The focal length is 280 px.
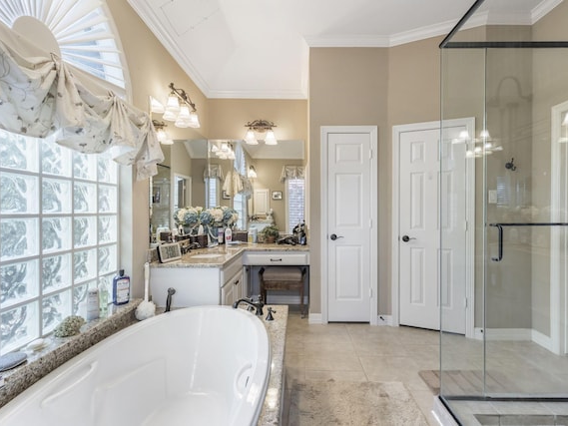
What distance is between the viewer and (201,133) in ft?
11.6

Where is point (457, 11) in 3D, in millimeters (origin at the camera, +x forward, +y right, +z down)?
(2463, 1592, -1842)

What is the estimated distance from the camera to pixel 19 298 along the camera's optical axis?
137cm

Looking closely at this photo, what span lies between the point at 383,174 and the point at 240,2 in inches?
82.8

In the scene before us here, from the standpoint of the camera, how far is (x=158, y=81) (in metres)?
2.42

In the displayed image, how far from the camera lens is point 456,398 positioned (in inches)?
67.9

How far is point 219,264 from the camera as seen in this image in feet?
7.10

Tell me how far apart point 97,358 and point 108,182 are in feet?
3.67

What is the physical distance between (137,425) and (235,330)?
62 cm

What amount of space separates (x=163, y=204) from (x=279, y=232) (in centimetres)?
150

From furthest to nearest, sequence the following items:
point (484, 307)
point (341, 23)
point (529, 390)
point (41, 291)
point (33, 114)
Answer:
point (341, 23) → point (484, 307) → point (529, 390) → point (41, 291) → point (33, 114)

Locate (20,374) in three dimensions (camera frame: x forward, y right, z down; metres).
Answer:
(1.13, -1.02, 0.63)

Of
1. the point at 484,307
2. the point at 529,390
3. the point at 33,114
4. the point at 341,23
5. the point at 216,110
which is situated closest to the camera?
the point at 33,114

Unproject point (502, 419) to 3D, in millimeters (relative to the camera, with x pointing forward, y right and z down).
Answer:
(1626, 1332, 1257)

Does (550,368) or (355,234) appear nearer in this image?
(550,368)

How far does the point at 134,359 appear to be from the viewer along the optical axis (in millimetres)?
1519

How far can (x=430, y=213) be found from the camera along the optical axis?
9.07 feet

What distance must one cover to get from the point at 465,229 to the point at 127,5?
125 inches

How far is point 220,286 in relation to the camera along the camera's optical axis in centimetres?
218

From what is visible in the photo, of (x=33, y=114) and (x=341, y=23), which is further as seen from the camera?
(x=341, y=23)

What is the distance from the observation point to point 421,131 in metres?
2.77

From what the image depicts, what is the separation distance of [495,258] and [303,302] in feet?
6.55

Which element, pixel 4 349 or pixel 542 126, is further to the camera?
pixel 542 126
